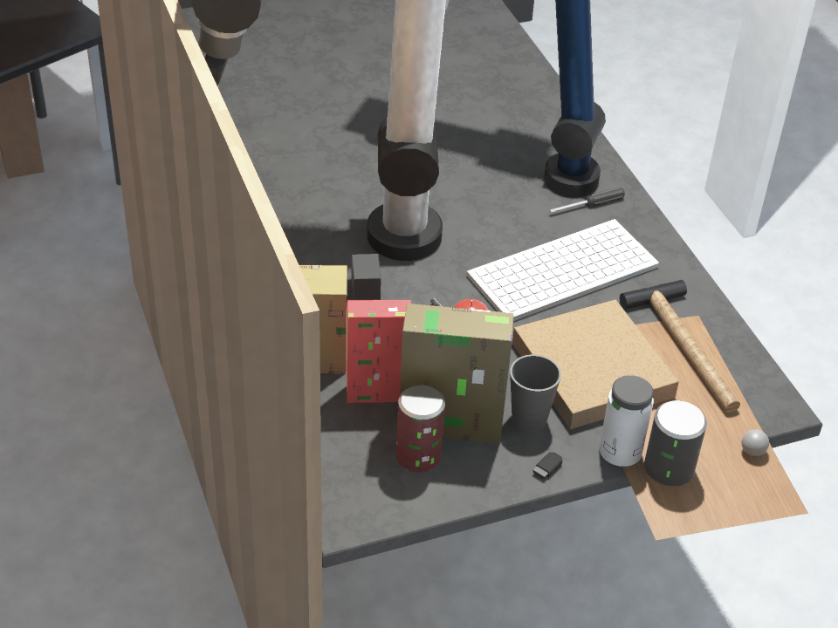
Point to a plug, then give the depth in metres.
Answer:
[548,465], 2.102 metres

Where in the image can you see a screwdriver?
(596, 199)

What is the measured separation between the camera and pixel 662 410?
2.057 metres

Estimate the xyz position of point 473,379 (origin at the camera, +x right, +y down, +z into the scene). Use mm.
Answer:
(78, 94, 2060)

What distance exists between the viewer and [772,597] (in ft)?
9.372

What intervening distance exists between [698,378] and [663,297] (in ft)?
0.545

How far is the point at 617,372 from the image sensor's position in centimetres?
221.5

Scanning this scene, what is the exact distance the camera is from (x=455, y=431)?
2.137 metres

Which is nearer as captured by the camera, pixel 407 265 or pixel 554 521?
pixel 407 265

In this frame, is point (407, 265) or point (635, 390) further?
point (407, 265)

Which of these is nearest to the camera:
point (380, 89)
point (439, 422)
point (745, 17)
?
point (439, 422)

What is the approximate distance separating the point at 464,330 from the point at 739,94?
177.2 cm

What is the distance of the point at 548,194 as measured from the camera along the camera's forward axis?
2.588 metres

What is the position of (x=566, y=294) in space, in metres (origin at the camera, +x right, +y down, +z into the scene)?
(0.242, -0.032, 2.373)

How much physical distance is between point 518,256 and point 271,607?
28.12 inches

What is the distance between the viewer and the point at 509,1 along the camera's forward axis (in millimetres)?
4297

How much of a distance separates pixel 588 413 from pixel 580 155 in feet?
1.820

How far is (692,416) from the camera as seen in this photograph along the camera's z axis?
2051mm

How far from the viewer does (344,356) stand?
221.3 cm
